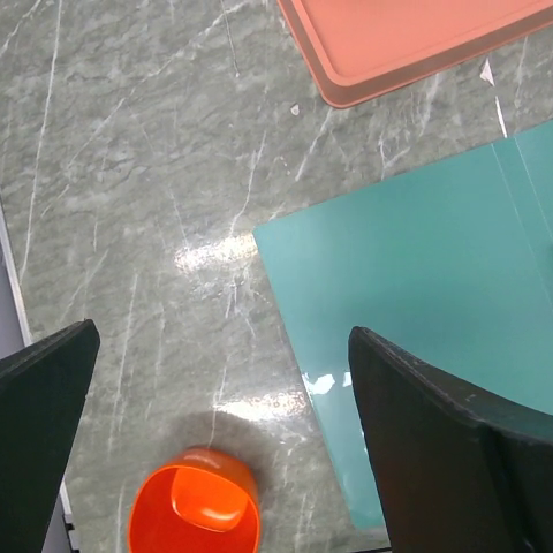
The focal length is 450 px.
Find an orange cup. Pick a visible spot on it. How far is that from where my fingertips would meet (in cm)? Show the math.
Where the fingertips would meet: at (220, 333), depth ≈ 14.9 cm
Orange cup: at (195, 506), depth ≈ 45.5 cm
Ahead = object depth − fingertip depth = 45.5 − 14.9 = 30.6 cm
Right of the fingertips ≈ -3.7 cm
Down from the fingertips ≈ 21.2 cm
Distance = √(ahead² + right² + down²) = √(30.6² + (-3.7)² + 21.2²) = 37.4 cm
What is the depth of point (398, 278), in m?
0.423
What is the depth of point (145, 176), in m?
0.458
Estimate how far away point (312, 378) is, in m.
0.436
